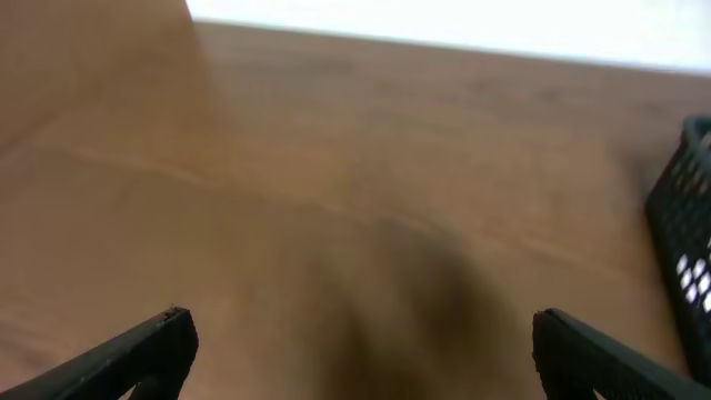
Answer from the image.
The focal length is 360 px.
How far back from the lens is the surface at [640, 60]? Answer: 0.484 m
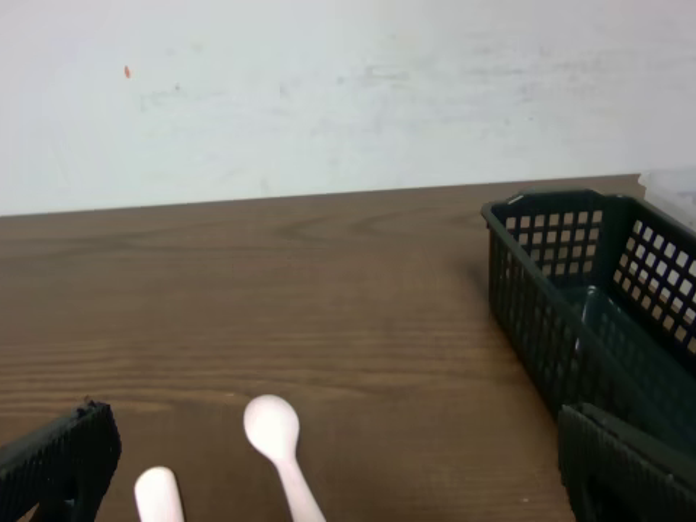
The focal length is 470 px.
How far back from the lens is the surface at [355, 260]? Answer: 0.481 m
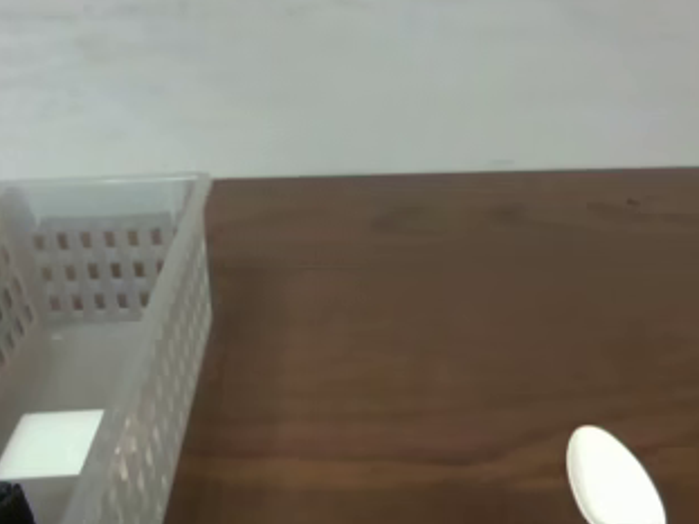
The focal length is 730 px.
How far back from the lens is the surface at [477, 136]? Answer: 0.596 m
